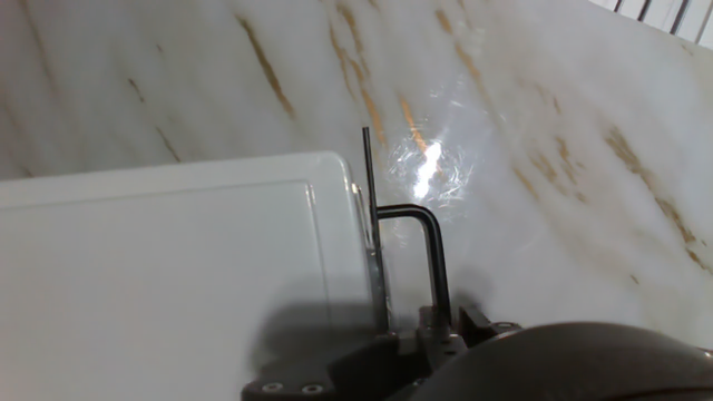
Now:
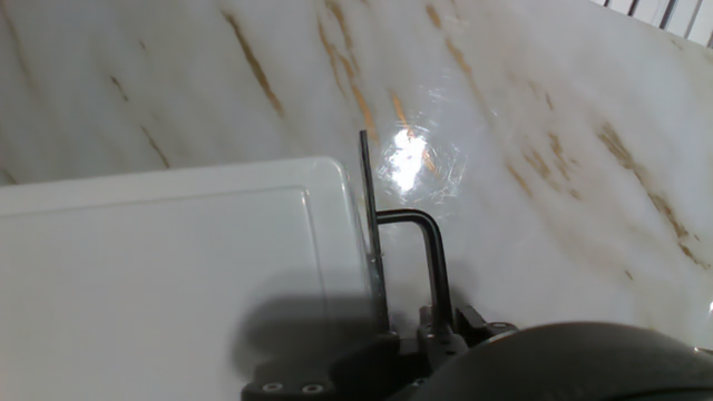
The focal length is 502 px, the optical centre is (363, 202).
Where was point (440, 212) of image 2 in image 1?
[446, 214]
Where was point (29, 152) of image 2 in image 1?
[48, 150]
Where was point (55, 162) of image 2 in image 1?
[73, 160]
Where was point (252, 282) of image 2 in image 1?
[257, 272]
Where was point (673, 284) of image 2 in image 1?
[680, 289]
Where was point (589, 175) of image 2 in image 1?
[596, 179]
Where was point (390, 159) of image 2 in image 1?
[398, 161]
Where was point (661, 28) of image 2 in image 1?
[671, 33]
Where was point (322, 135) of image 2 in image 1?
[331, 137]
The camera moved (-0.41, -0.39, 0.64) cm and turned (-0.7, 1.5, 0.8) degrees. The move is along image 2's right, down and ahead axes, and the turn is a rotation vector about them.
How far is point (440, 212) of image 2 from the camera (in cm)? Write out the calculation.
In image 1: (446, 214)
Lens distortion: small
Without the rotation = (446, 214) rotated by (0.7, -1.5, -0.8) degrees = (433, 207)
Shift in x = 433 - 440 = -7 px, too small to triangulate
Depth by eye ≈ 37.6 cm
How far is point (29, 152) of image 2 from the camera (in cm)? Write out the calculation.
In image 1: (48, 150)
Lens distortion: small
Without the rotation = (48, 150) rotated by (0.7, -1.5, -0.8) degrees = (28, 147)
Shift in y = 147 - 152 = -5 px, too small to triangulate
Depth by eye ≈ 37.7 cm
